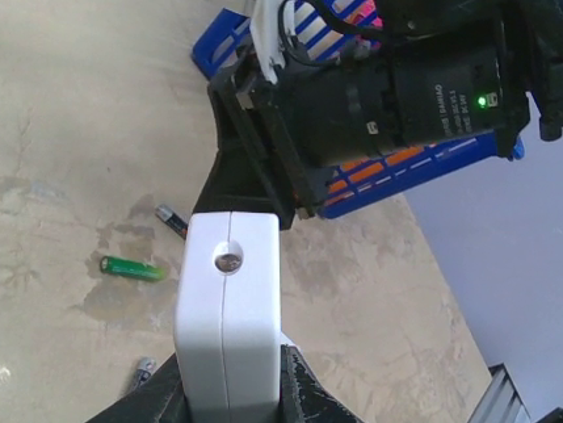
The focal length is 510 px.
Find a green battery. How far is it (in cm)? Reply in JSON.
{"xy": [113, 266], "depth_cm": 32.3}
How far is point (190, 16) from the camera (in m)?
0.536
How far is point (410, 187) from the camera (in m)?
0.509
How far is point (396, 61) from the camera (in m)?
0.251
